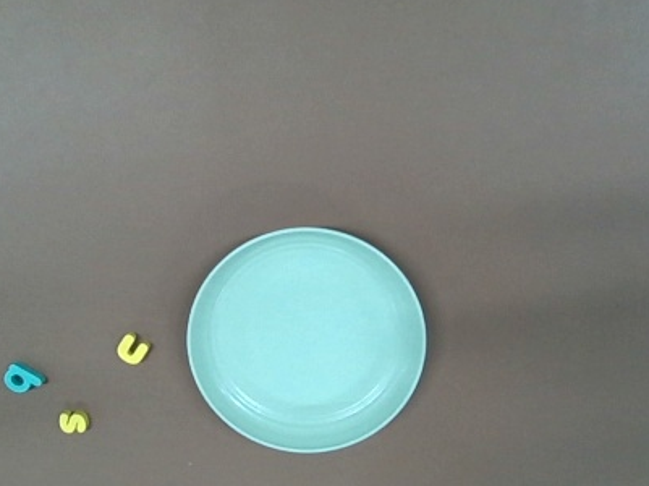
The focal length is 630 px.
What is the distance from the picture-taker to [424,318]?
0.533m

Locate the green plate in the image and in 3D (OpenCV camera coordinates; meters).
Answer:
(308, 341), at (-0.014, 0.085, 0.536)

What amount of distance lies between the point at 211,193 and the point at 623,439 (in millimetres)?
422

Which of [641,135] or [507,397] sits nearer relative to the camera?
[641,135]

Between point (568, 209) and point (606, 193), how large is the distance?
3.1 centimetres

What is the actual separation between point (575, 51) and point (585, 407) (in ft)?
0.977

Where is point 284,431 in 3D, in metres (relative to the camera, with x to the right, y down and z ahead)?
(-0.036, 0.167, 0.541)

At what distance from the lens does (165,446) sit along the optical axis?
0.559 metres

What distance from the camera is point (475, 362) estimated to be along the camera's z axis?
54.3cm

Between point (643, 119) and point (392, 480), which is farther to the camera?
point (392, 480)

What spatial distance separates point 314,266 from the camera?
52.4cm

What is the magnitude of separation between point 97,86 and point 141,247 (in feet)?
0.432

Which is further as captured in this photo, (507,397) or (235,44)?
(507,397)

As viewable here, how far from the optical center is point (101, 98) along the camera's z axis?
499 millimetres

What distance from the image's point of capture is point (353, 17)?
48.8cm

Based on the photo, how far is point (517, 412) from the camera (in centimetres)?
55.1

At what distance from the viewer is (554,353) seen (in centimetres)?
54.1

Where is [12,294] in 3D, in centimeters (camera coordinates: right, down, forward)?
(-27.3, 4.4, 53.1)
